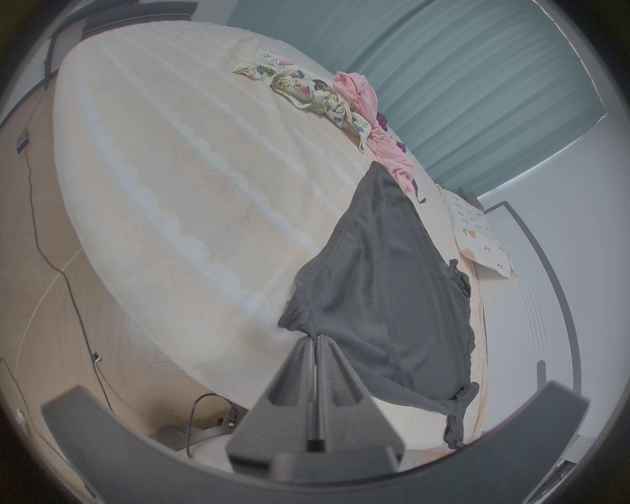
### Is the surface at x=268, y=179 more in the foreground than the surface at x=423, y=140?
Yes.

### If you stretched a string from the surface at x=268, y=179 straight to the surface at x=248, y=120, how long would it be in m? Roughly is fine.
Approx. 0.11 metres.

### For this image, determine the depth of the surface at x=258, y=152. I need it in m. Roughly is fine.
Approx. 0.17 metres.

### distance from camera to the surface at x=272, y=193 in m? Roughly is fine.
Approx. 0.17 metres.

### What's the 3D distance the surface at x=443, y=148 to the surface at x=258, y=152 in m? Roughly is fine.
Approx. 1.70 metres.

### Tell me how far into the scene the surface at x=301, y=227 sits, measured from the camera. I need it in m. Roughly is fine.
Approx. 0.17 metres.

